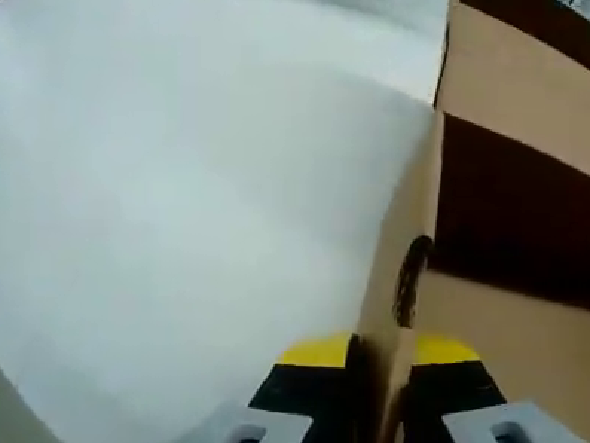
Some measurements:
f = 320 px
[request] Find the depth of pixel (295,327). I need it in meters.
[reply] Roughly 0.158 m
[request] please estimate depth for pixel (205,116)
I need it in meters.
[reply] Roughly 0.224 m
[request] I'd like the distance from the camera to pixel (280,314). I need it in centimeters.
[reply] Roughly 16.1 cm
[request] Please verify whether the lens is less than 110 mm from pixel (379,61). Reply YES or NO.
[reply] NO
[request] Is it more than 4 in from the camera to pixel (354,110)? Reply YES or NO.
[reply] YES
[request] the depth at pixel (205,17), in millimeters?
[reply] Roughly 304 mm
